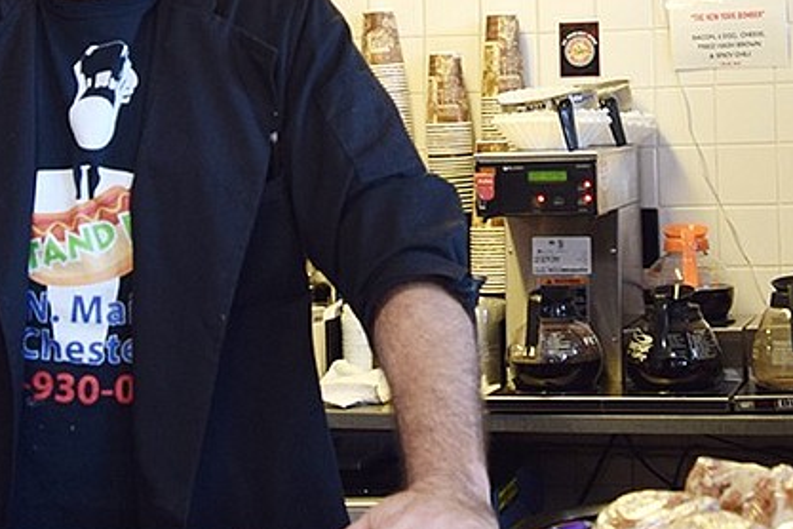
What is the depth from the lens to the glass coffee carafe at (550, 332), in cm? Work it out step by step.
Edges: (556, 283), (556, 393)
Real span across the line of sight ~ 19.9 cm
Span in pixels = 393 - 283 = 110 px
Focal length ~ 1680 px
Depth = focal length * real span / span in pixels = 1680 * 19.9 / 110 = 303.9 cm
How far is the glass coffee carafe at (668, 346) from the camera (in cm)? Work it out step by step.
Edges: (674, 284), (674, 393)
Real span across the line of sight ~ 19.4 cm
Span in pixels = 393 - 284 = 109 px
Depth = focal length * real span / span in pixels = 1680 * 19.4 / 109 = 299.0 cm
